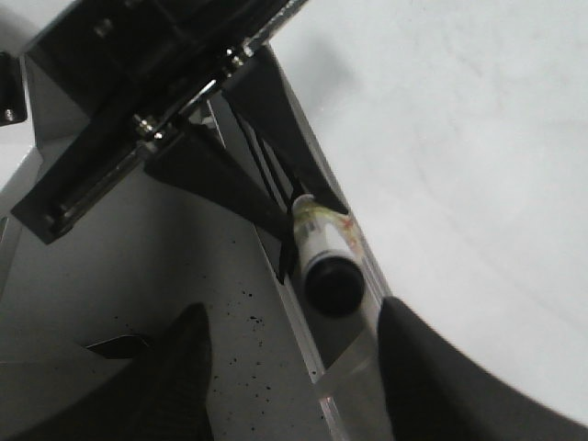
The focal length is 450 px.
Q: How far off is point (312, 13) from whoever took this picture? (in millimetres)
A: I'd estimate 290 mm.
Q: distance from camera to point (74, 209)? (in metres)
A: Its depth is about 0.170 m.
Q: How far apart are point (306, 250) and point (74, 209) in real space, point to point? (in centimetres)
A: They're about 9.0 cm apart.
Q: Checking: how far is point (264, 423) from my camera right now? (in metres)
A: About 0.905 m from the camera.
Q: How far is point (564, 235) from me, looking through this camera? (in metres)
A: 0.187 m, roughly.
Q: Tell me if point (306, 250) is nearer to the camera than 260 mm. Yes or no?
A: Yes
